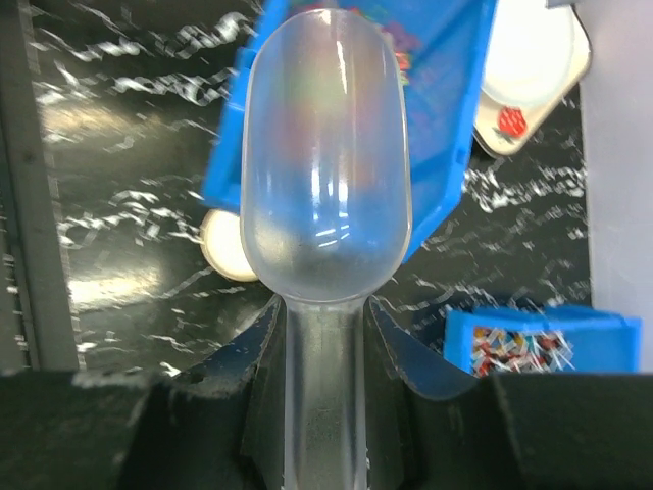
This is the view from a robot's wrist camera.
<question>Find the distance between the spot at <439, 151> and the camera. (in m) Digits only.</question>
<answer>0.282</answer>
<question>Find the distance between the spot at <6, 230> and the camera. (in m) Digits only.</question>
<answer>0.346</answer>
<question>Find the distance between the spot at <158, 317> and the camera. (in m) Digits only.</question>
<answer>0.395</answer>
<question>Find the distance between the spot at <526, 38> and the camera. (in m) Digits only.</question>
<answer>0.524</answer>
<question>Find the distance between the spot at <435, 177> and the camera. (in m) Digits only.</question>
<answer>0.276</answer>
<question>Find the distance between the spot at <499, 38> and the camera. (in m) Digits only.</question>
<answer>0.511</answer>
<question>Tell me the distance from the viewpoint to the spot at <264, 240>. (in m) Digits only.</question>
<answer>0.122</answer>
